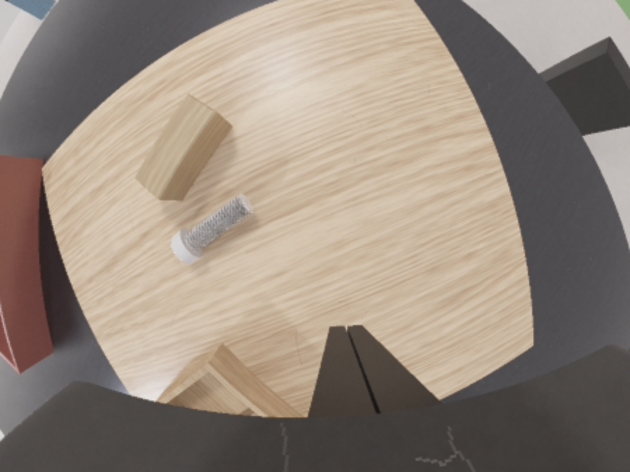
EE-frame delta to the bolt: left by 8.5 centimeters; up by 4.3 centimeters; forward by 7.4 centimeters
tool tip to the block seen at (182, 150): 14.6 centimeters
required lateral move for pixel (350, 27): right
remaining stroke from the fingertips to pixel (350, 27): 9.1 centimeters
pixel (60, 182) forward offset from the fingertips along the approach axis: 9.6 centimeters
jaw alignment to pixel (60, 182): left by 28.6 centimeters; up by 9.9 centimeters
